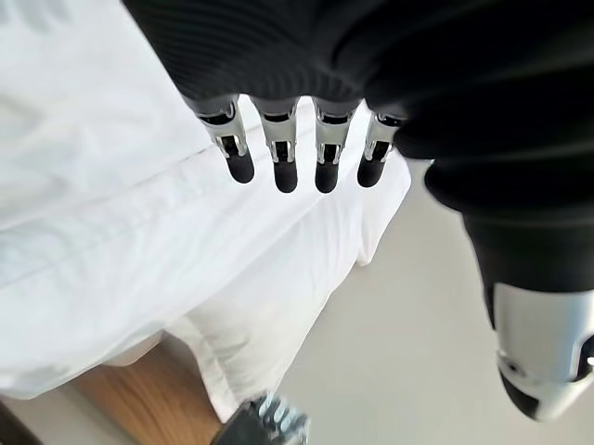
Straight-line distance, the surface at column 410, row 425 to the surface at column 153, row 54: 85.0 cm.
The distance from the camera to the surface at column 37, row 186 comes out to 22.3 cm.
The real-world distance between the surface at column 411, row 157 and the surface at column 286, row 35 is approximately 3.8 cm.
Looking through the camera, the surface at column 153, row 54 is about 25.9 cm away.
Out of the surface at column 314, row 297 and the surface at column 411, row 157, the one further from the camera is the surface at column 314, row 297.
Measured from the camera, the surface at column 410, row 425 is 70.0 cm away.
The surface at column 240, row 130 lies at a distance from the surface at column 314, row 297 of about 52.8 cm.
Between the surface at column 240, row 130 and the surface at column 286, row 35, the object deeper in the scene is the surface at column 240, row 130.
